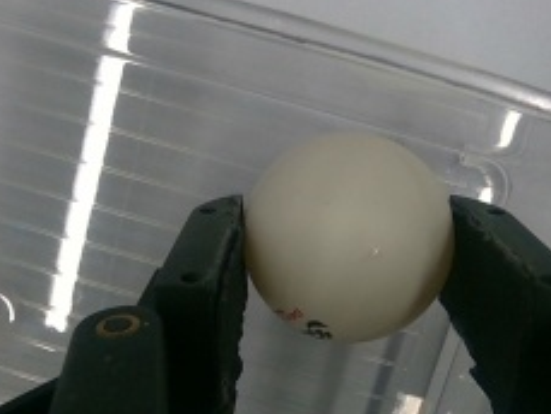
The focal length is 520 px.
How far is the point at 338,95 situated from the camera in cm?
13.7

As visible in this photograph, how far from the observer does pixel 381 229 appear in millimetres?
76

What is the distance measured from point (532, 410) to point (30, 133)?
5.26 inches

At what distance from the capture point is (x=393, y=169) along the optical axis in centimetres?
8.4

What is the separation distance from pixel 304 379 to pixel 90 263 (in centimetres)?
6.9

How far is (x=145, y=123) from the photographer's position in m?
0.141

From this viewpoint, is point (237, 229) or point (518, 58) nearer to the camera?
point (237, 229)

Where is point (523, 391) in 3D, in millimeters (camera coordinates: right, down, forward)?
(34, 25, 69)

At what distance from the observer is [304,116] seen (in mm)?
138

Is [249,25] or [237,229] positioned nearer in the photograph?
[237,229]

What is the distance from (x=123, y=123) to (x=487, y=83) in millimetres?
97

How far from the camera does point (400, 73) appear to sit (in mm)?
136

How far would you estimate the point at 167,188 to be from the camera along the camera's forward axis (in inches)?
5.64

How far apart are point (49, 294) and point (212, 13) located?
0.090 m

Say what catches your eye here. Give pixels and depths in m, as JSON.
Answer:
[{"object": "ball", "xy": [350, 234], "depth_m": 0.075}]

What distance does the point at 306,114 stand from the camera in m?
0.138

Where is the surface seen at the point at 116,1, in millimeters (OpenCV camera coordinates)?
(-41, -54, 137)
